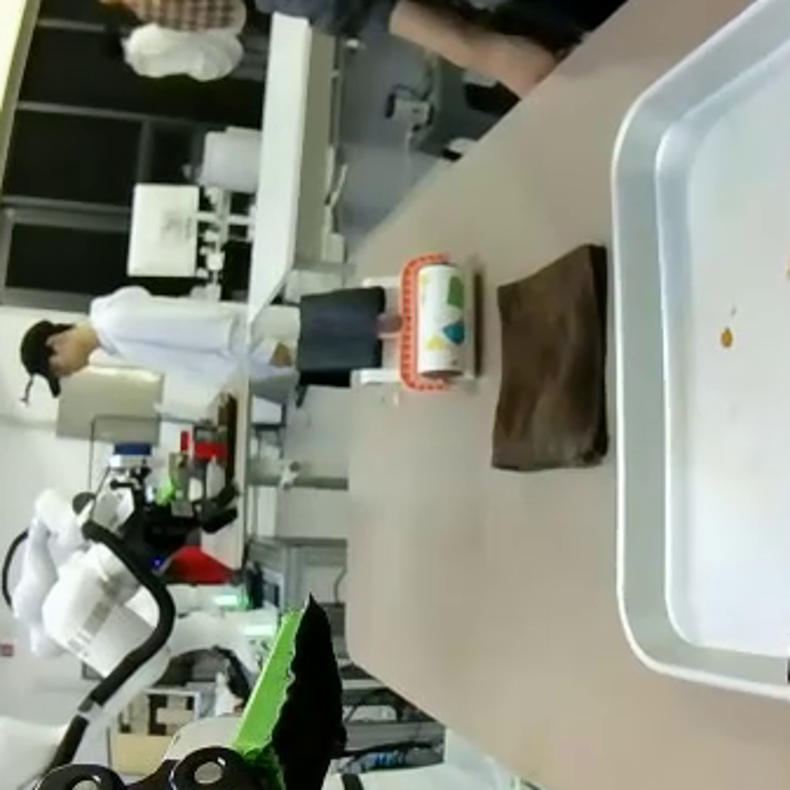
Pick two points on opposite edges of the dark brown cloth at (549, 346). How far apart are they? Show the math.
Actual size ≈ 15.6 cm
Edges: (549, 266), (549, 467)
Size in the image = 467 − 266 = 201 px
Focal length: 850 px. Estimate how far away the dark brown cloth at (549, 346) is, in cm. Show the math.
Distance = focal length × actual size ÷ size in the image = 850 × 15.6 ÷ 201 = 66.0 cm
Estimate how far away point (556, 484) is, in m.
0.639
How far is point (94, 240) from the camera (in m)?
6.034
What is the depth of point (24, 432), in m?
5.467
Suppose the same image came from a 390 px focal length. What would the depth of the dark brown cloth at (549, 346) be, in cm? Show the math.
Distance = focal length × actual size ÷ size in the image = 390 × 15.6 ÷ 201 = 30.3 cm
